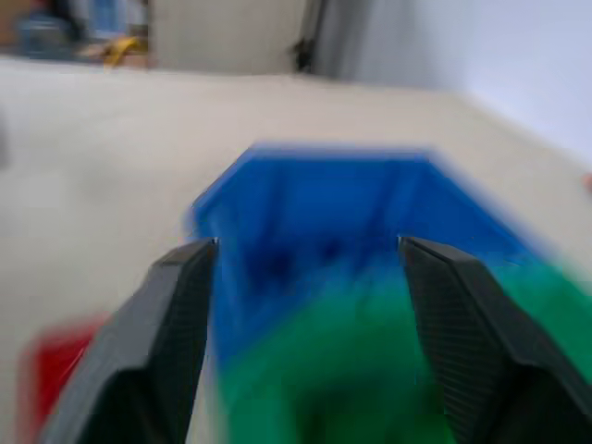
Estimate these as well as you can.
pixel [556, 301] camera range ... 18.3 cm
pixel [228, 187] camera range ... 22.8 cm
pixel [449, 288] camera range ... 7.3 cm
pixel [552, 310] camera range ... 18.4 cm
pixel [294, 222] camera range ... 26.8 cm
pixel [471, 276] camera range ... 7.1 cm
